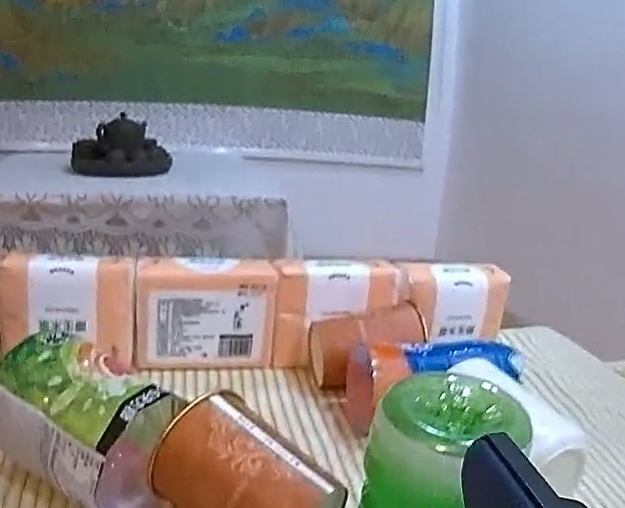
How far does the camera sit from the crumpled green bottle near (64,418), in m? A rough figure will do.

I'd estimate 0.27 m.

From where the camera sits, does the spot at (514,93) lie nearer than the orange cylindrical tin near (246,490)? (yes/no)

No.

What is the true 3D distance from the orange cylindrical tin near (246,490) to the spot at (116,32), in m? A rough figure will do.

Somewhere around 1.67 m.

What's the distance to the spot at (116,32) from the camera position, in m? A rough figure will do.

It's roughly 1.63 m from the lens.

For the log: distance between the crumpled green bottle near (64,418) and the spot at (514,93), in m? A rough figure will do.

I get 1.63 m.

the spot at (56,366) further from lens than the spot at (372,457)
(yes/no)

Yes.

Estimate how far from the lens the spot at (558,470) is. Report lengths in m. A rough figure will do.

0.30 m, roughly.

